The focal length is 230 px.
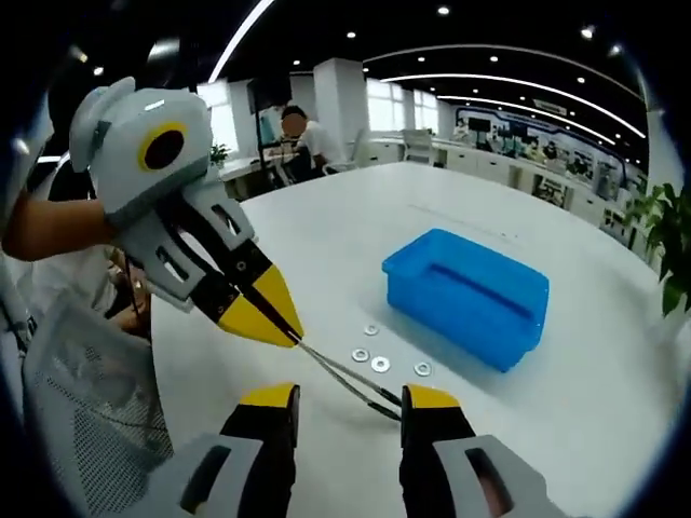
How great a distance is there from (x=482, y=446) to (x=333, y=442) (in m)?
0.134

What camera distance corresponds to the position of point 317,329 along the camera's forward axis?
9.31 inches

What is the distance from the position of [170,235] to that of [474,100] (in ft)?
21.530

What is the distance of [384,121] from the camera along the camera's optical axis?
14.077 ft

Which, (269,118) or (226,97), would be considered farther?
(226,97)

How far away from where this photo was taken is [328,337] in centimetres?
22.8

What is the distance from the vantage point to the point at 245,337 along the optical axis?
0.115 meters

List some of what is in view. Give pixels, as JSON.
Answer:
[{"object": "tweezers", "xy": [364, 380]}]

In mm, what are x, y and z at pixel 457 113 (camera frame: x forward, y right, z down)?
(4379, 2845, -4202)

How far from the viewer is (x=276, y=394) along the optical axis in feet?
0.292

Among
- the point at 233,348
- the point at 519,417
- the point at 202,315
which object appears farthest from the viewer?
the point at 202,315

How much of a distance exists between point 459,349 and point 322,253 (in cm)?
24.7

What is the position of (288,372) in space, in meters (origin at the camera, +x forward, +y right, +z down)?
(0.194, -0.056, 0.092)

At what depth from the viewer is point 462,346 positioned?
0.198 m

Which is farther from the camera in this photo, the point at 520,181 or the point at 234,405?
the point at 520,181

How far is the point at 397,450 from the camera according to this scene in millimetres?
131

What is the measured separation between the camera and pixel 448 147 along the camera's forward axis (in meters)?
2.183

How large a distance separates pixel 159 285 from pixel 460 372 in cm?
23.8
